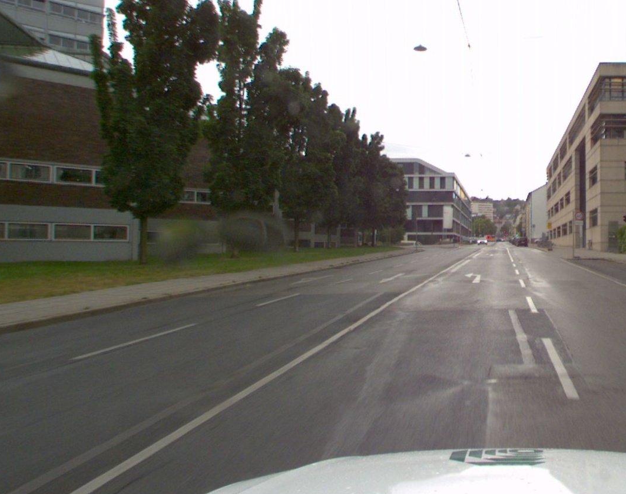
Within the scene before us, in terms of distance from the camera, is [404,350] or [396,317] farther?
[396,317]

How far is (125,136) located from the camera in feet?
91.2

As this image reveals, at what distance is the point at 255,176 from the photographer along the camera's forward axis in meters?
37.1

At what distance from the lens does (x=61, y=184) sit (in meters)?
33.5

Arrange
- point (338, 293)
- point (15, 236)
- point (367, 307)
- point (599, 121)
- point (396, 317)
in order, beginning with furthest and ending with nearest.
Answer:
1. point (599, 121)
2. point (15, 236)
3. point (338, 293)
4. point (367, 307)
5. point (396, 317)

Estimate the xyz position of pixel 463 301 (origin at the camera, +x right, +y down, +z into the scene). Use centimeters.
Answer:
(340, 125, 1262)

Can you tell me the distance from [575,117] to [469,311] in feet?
212

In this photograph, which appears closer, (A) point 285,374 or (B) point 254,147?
(A) point 285,374

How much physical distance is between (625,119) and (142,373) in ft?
170

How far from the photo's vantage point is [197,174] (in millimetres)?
43806

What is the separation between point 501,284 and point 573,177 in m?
59.5

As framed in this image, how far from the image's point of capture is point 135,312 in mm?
15071

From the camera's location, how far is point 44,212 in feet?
109

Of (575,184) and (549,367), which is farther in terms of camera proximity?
(575,184)

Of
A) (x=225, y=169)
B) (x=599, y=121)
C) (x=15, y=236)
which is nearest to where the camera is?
(x=15, y=236)

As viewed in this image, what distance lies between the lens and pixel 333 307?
1326cm

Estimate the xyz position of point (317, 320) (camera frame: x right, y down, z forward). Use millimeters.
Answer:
(193, 1366, 11348)

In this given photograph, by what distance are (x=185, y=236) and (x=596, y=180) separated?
38.9 m

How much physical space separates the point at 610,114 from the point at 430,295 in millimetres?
43902

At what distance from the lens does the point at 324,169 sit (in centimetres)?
4725

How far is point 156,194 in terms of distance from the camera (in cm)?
2851

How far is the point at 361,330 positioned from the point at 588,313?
4.30 meters

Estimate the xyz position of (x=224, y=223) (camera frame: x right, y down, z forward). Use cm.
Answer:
(-562, -167, 4462)
